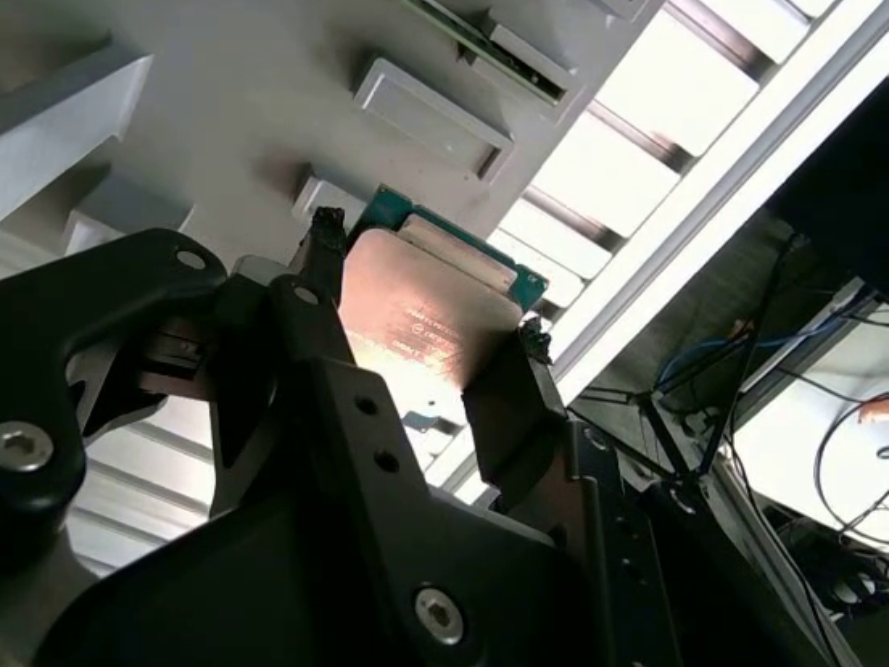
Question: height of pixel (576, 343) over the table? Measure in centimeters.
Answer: 0.0cm

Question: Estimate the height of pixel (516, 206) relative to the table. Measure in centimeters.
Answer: 0.0cm

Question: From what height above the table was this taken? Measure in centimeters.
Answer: 24.0cm

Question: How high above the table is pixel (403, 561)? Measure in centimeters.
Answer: 20.0cm

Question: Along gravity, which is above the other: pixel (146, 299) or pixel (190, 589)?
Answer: pixel (190, 589)

